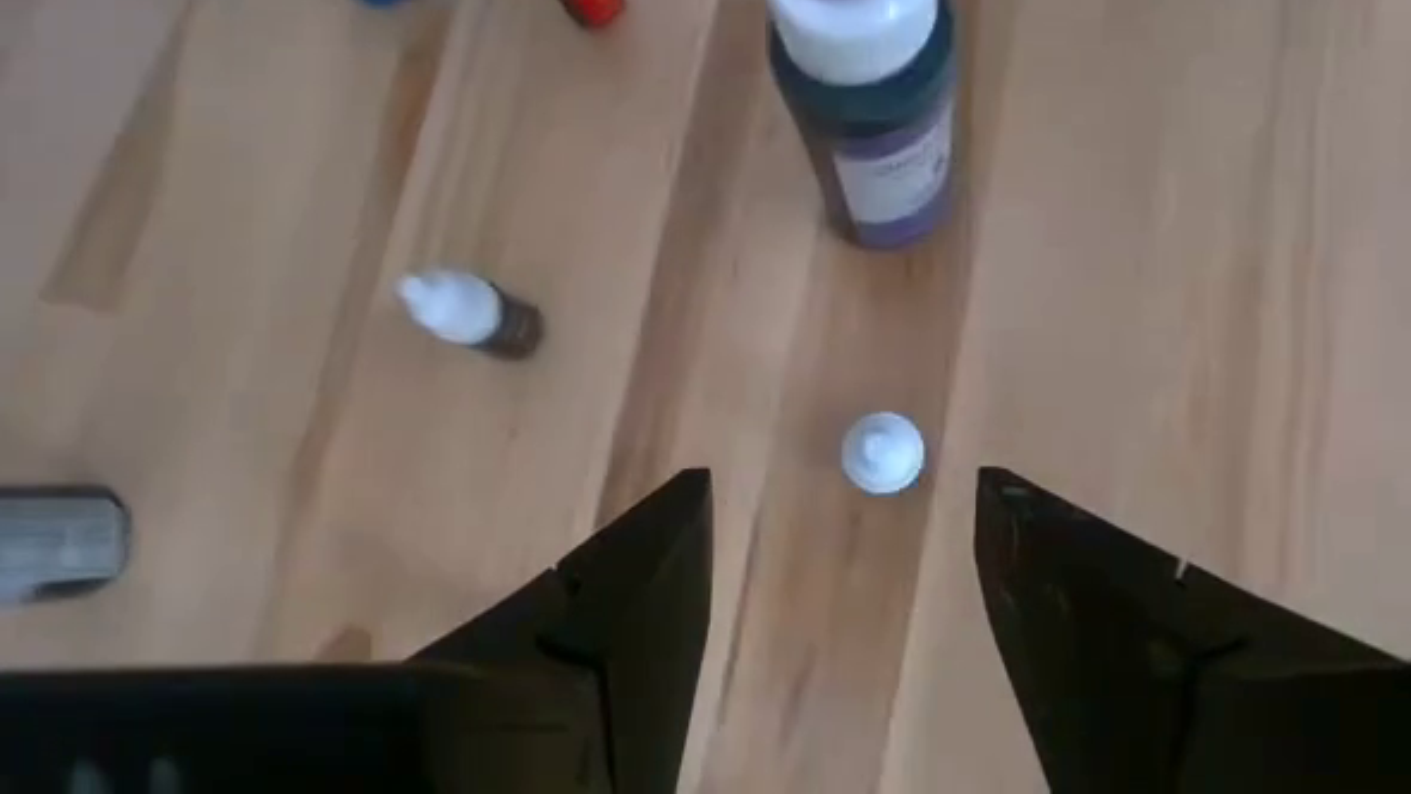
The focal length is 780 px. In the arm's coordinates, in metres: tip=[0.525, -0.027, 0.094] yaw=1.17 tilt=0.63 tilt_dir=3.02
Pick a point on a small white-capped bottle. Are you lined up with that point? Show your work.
Small white-capped bottle: pixel (883, 450)
Going straight down, the gripper lands at: (888, 524)
Offset right in the picture ≈ 0.001 m
Offset up in the picture ≈ 0.013 m
Picture right, in the arm's axes = (cos(yaw), sin(yaw)) = (cos(1.17), sin(1.17)) = (0.390, 0.921)
Picture up, in the arm's axes = (-sin(yaw), cos(yaw)) = (-0.921, 0.390)
Move = offset right × picture right + offset up × picture up = 0.001 × (0.390, 0.921) + 0.013 × (-0.921, 0.390) = (-0.012, 0.006) m
Target = tip + move = (0.525, -0.027) + (-0.012, 0.006) = (0.513, -0.021) m
Length of the move = √((-0.012)² + 0.006²) = 0.013 m
Lined up (within 0.02 m)? 0.013 < 0.02, so yes
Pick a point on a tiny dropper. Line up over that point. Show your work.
Tiny dropper: pixel (469, 312)
Going straight down, the gripper lands at: (888, 524)
Offset right in the picture ≈ -0.101 m
Offset up in the picture ≈ 0.051 m
Picture right, in the arm's axes = (cos(yaw), sin(yaw)) = (cos(1.17), sin(1.17)) = (0.390, 0.921)
Picture up, in the arm's axes = (-sin(yaw), cos(yaw)) = (-0.921, 0.390)
Move = offset right × picture right + offset up × picture up = -0.101 × (0.390, 0.921) + 0.051 × (-0.921, 0.390) = (-0.086, -0.073) m
Target = tip + move = (0.525, -0.027) + (-0.086, -0.073) = (0.439, -0.100) m
Length of the move = √((-0.086)² + (-0.073)²) = 0.113 m
Lined up already (within 0.02 m)? 0.113 ≥ 0.02, so no
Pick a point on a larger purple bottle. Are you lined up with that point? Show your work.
Larger purple bottle: pixel (864, 80)
Going straight down, the gripper lands at: (888, 524)
Offset right in the picture ≈ 0.003 m
Offset up in the picture ≈ 0.068 m
Picture right, in the arm's axes = (cos(yaw), sin(yaw)) = (cos(1.17), sin(1.17)) = (0.390, 0.921)
Picture up, in the arm's axes = (-sin(yaw), cos(yaw)) = (-0.921, 0.390)
Move = offset right × picture right + offset up × picture up = 0.003 × (0.390, 0.921) + 0.068 × (-0.921, 0.390) = (-0.061, 0.029) m
Target = tip + move = (0.525, -0.027) + (-0.061, 0.029) = (0.464, 0.002) m
Length of the move = √((-0.061)² + 0.029²) = 0.068 m
Lined up (within 0.02 m)? 0.068 ≥ 0.02, so no
